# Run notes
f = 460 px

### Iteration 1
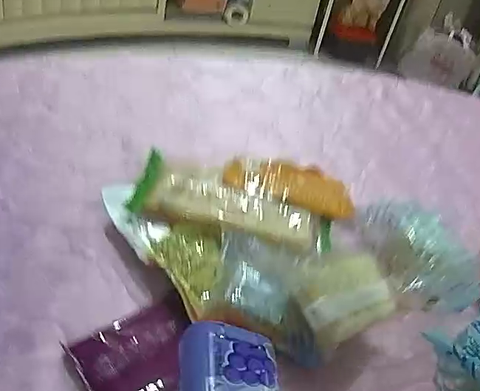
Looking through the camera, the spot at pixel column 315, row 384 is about 24.5 cm away.
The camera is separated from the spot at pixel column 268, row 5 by 160.0 cm.
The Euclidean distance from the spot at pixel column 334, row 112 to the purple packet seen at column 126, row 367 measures 36.9 cm.

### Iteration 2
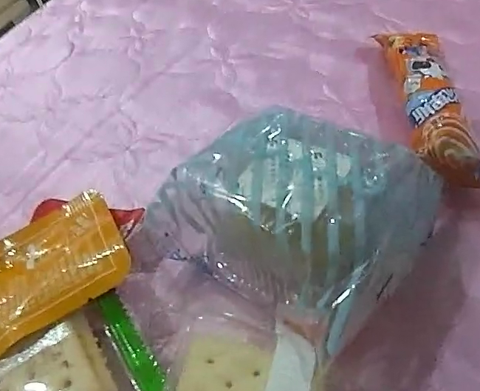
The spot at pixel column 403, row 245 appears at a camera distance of 13.7 cm.
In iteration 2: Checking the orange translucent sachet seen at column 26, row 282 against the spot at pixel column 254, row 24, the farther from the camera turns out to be the spot at pixel column 254, row 24.

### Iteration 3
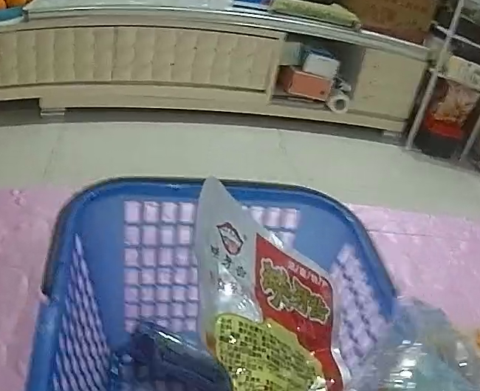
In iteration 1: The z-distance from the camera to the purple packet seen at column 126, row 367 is 22.3 cm.
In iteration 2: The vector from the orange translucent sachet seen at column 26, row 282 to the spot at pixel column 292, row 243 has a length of 10.2 cm.
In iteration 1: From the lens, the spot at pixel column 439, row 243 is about 29.1 cm away.
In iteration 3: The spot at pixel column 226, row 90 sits 157.2 cm from the camera.
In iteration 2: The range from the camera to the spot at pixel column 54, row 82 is 29.2 cm.
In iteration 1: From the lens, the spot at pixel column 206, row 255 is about 27.5 cm away.
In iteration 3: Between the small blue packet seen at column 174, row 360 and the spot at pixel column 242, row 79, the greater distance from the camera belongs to the spot at pixel column 242, row 79.
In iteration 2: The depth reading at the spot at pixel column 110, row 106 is 25.9 cm.
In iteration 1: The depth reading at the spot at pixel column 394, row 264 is 28.3 cm.
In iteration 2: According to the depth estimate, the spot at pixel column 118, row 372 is 14.9 cm from the camera.
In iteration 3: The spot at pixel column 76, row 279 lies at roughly 22.3 cm from the camera.
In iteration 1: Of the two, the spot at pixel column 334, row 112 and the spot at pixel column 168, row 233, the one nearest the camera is the spot at pixel column 168, row 233.
